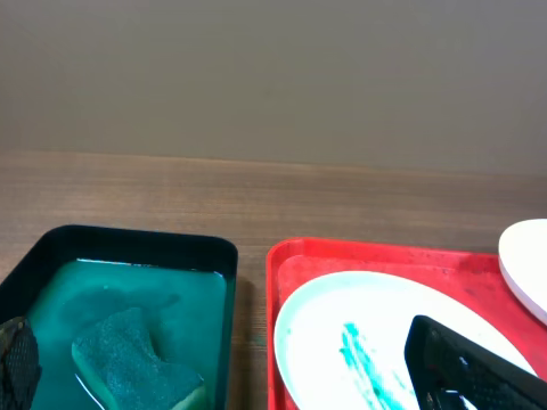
[request] From the camera's perspective, does the tray @ (462,273) sit right or left of the hand?
[reply] right
[request] On which side of the green sponge @ (135,382) do the gripper's jaws appear in the photo, left or right?
[reply] right
[request] to bring the green sponge @ (135,382) to the tray @ (462,273), closer to camera or farther from camera?
[reply] farther
